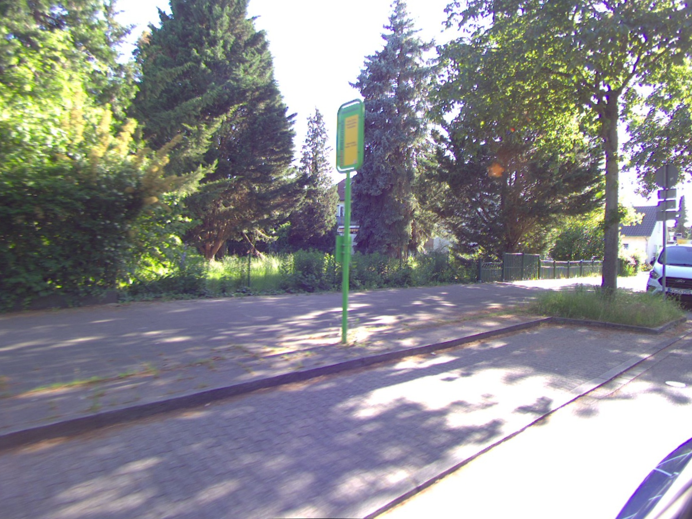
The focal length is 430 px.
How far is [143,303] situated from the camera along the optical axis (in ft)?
25.5

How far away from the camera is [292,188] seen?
2390 centimetres

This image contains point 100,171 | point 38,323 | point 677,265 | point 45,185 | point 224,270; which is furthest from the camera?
point 677,265

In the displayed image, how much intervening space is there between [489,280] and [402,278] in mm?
5208

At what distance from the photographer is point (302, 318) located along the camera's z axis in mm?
7320

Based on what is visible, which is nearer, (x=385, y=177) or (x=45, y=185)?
(x=45, y=185)

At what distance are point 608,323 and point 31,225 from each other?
11144 millimetres

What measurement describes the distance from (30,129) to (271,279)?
6.67 m

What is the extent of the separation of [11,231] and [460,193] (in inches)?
659

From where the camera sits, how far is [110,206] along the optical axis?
7.46 meters

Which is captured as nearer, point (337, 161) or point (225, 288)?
point (337, 161)

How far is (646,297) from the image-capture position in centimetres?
1024

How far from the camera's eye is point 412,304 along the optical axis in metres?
9.64

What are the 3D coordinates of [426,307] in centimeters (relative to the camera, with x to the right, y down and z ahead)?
(171, 99, 928)

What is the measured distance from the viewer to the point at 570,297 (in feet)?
32.7

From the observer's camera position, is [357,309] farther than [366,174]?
No

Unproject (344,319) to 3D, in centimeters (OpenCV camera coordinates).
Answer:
(-3, 99, 740)

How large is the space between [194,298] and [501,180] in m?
15.0

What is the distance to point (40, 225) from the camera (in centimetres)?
685

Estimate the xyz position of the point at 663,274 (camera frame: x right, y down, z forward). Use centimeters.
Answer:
(990, 46, 1402)

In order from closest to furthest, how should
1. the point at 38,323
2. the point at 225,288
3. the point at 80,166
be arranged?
the point at 38,323, the point at 80,166, the point at 225,288

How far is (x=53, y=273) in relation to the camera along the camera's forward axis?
7113mm

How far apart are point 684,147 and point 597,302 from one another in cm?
2097
